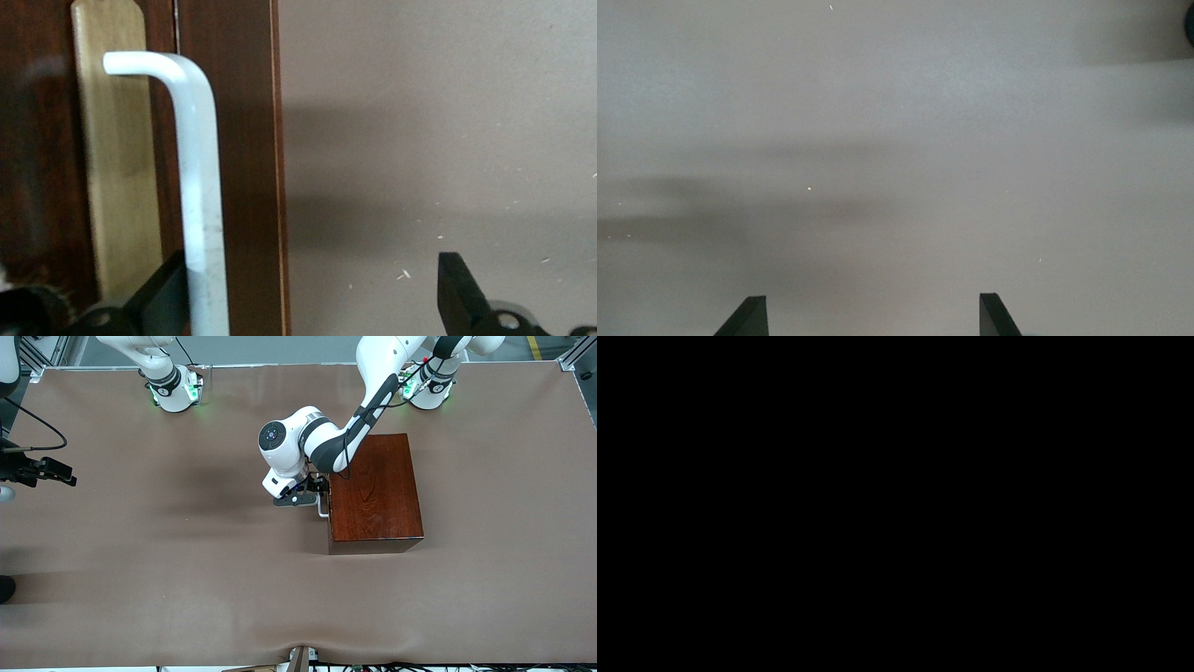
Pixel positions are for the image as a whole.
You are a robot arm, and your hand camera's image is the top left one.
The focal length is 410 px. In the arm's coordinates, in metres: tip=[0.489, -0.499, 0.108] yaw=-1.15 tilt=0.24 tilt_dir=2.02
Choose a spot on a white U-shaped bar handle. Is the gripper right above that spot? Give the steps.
White U-shaped bar handle: pixel (200, 209)
Spot straight below the gripper: (367, 194)
Gap right in the image ≈ -0.022 m
Gap up in the image ≈ 0.039 m, after correcting for the viewing angle (in raw pixels, the point is below the landing spot)
Image right, in the arm's axes = (cos(yaw), sin(yaw)) = (cos(-1.15), sin(-1.15)) = (0.408, -0.913)
Image up, in the arm's axes = (-sin(yaw), cos(yaw)) = (0.913, 0.408)
Move = gap right × image right + gap up × image up = -0.022 × (0.408, -0.913) + 0.039 × (0.913, 0.408) = (0.027, 0.036) m
New position = tip + move = (0.489, -0.499) + (0.027, 0.036) = (0.516, -0.463) m
Distance to move = √(0.027² + 0.036²) = 0.045 m
Lined up (within 0.02 m)? 0.045 ≥ 0.02, so no
